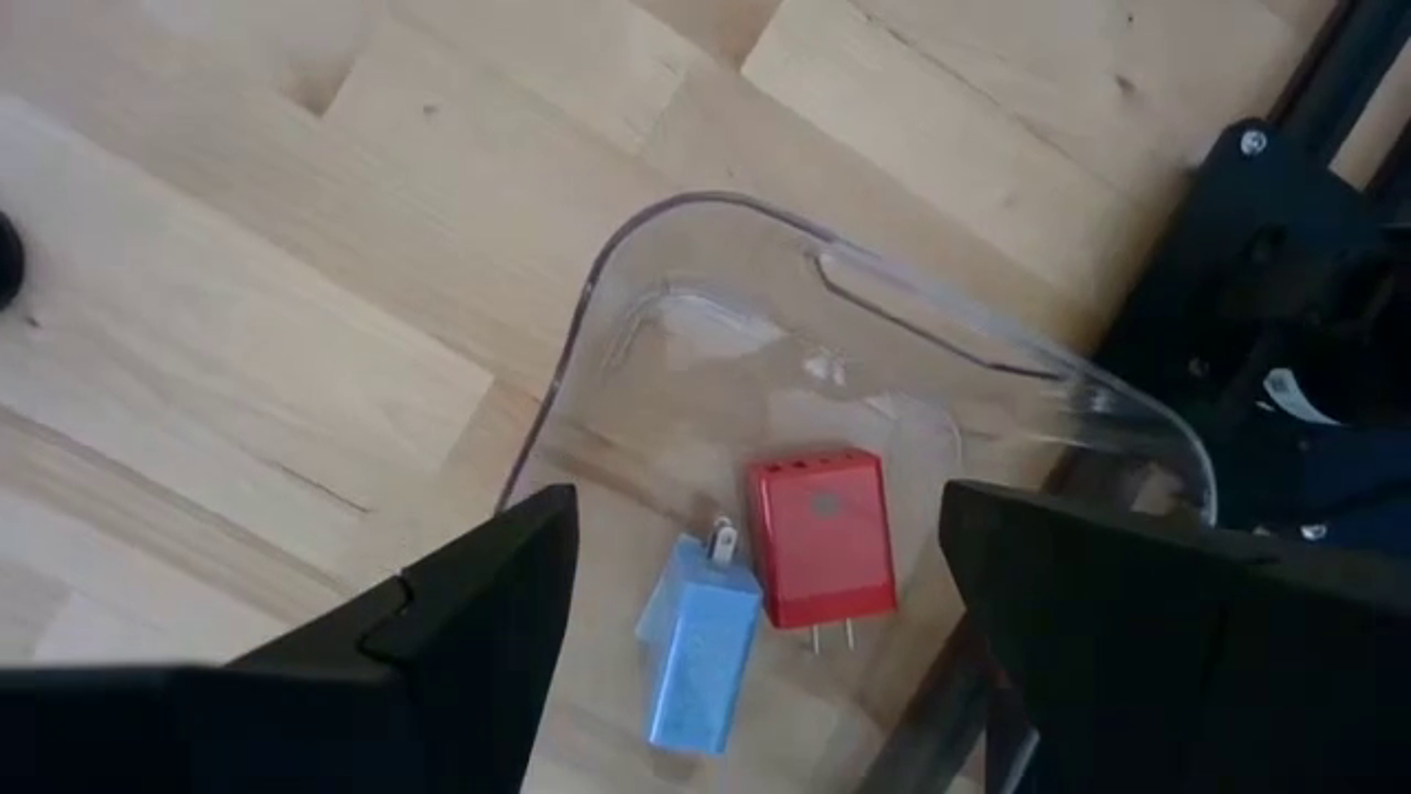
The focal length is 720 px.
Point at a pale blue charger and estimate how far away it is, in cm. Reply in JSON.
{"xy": [704, 660], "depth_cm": 22.8}
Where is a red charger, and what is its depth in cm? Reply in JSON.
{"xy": [823, 530], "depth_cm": 25.5}
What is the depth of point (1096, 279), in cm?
28.9
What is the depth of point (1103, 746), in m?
0.072
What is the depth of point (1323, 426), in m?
0.268
